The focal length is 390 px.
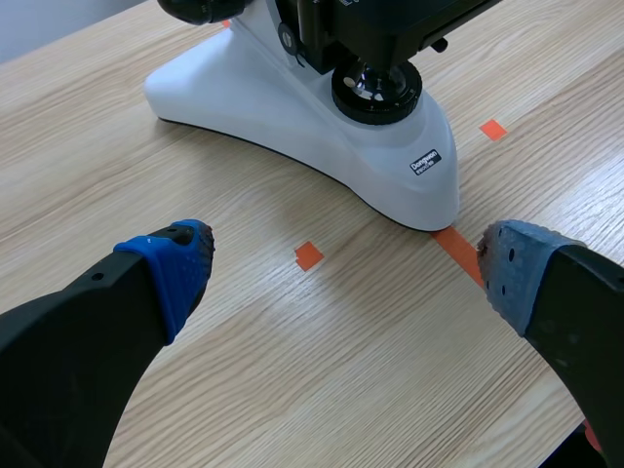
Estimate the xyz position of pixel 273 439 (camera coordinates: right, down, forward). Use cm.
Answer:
(-2.8, 13.1, 25.1)

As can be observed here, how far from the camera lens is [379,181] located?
0.276 m

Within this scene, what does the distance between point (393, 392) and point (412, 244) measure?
115 millimetres

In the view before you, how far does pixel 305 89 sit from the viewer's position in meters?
0.280

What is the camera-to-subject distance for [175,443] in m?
0.251

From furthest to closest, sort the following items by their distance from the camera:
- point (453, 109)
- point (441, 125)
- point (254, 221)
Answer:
point (453, 109) → point (254, 221) → point (441, 125)

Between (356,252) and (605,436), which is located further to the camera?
(356,252)

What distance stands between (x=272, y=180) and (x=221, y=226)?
6.1cm

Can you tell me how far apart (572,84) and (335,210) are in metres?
0.281

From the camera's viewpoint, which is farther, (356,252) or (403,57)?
(356,252)

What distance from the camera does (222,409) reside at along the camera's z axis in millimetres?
260

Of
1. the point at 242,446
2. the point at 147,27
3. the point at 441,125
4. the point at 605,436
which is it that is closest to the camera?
the point at 605,436

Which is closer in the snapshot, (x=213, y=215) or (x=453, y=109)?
(x=213, y=215)

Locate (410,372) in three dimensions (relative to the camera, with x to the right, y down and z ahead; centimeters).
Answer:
(6.7, 9.2, 26.6)

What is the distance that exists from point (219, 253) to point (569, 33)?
0.440 metres

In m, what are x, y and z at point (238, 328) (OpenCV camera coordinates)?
(-0.057, 0.065, 0.284)

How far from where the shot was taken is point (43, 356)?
6.4 centimetres

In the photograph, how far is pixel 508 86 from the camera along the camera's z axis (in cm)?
38.3

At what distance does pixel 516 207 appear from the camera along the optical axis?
321mm

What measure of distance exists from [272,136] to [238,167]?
0.051 meters

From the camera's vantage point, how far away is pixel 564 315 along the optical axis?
0.284 feet

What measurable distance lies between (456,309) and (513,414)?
77mm

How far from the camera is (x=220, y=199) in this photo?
0.333m
